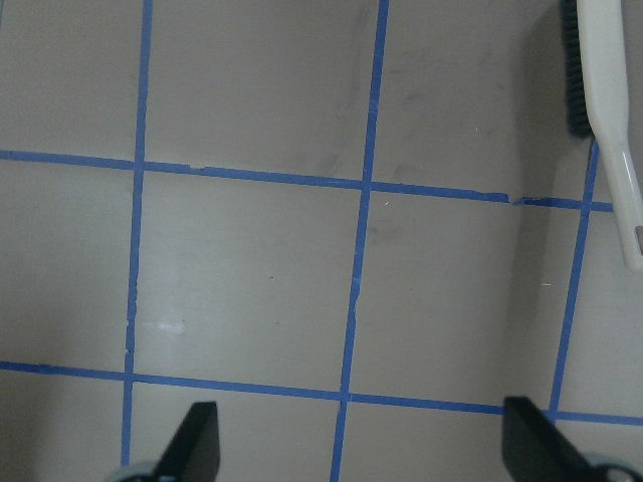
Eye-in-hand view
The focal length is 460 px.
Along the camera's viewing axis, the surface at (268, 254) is 0.510 m out.
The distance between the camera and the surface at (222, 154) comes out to 0.497 m.
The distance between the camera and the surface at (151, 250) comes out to 0.509 m.
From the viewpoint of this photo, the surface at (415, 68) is 0.486 m away.
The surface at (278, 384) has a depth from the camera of 0.528 m.
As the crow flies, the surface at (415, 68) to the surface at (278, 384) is 0.376 m.
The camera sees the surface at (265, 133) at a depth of 0.494 m.
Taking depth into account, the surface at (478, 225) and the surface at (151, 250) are 0.359 m apart.
